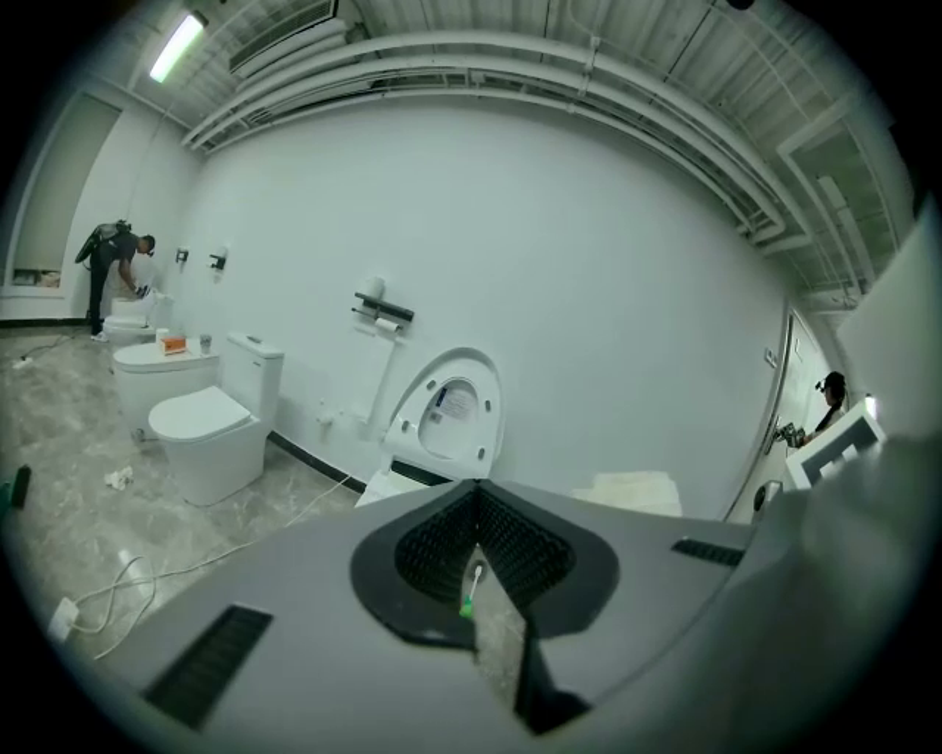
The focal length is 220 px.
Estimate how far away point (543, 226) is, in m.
0.934
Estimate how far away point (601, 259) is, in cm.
92.7
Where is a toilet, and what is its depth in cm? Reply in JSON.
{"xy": [446, 430], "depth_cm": 84.8}
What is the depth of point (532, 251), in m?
0.950
